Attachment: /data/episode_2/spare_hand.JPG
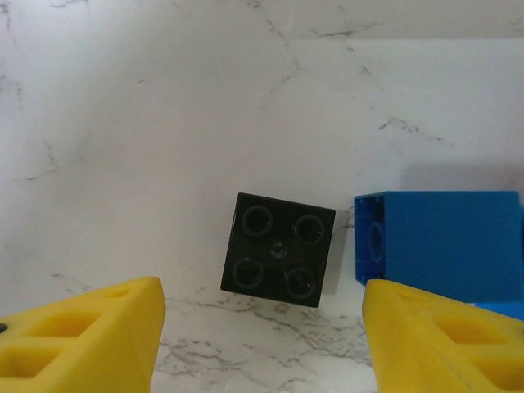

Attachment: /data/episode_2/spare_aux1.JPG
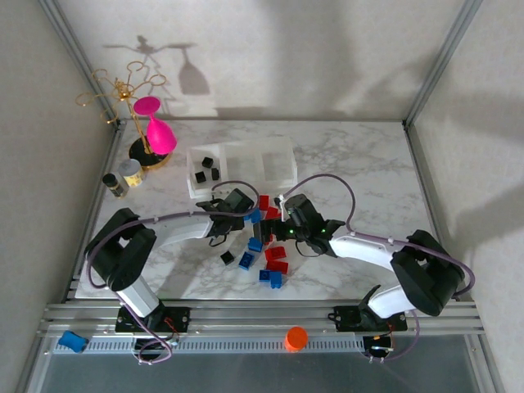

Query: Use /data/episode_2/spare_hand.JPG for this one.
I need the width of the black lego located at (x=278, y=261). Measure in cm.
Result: 3.2 centimetres
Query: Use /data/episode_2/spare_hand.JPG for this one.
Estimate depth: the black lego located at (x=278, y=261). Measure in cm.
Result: 10.0 centimetres
